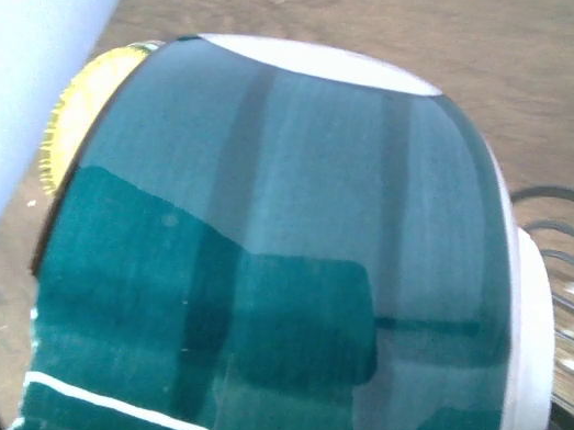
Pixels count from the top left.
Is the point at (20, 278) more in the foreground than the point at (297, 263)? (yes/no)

no

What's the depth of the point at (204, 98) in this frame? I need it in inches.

2.9 inches

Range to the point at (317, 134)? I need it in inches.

2.8 inches

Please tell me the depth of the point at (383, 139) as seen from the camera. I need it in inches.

2.8 inches

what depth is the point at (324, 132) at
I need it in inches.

2.8 inches

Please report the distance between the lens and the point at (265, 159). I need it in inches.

2.6 inches

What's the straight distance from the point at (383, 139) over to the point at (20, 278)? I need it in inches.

22.8 inches

